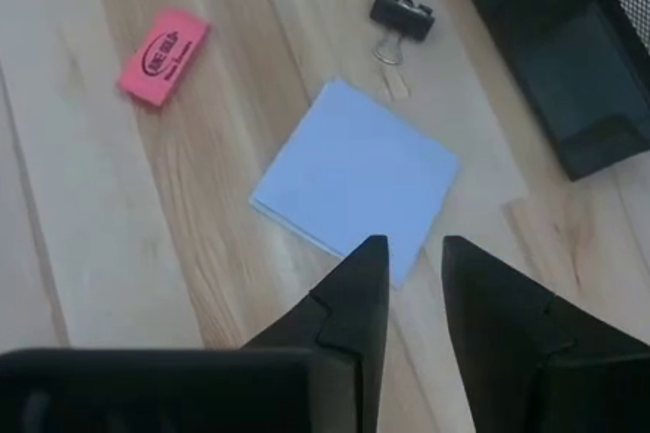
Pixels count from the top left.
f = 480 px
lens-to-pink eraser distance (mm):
209
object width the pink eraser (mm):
20
